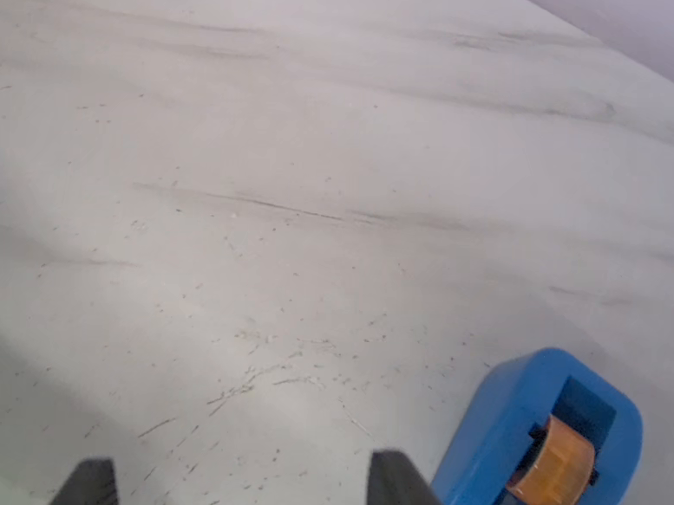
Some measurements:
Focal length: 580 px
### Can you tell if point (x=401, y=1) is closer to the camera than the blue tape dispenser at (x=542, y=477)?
No

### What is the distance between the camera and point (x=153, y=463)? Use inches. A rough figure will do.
About 12 in

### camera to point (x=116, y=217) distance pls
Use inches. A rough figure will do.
About 13 in

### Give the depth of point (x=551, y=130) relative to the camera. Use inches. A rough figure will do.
About 16 in

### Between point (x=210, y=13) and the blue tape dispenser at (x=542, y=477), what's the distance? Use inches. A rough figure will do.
About 13 in

